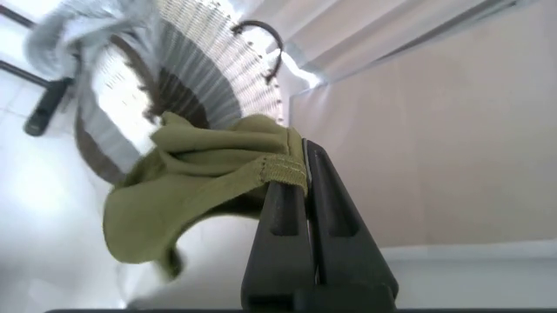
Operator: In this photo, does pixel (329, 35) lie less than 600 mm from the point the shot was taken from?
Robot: No
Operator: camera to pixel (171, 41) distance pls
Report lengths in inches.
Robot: Its depth is about 28.9 in.
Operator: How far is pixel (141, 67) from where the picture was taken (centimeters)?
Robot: Estimated at 42.3 cm.
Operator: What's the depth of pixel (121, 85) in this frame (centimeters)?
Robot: Maybe 44.5 cm.
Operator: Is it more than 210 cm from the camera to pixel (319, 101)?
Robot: No
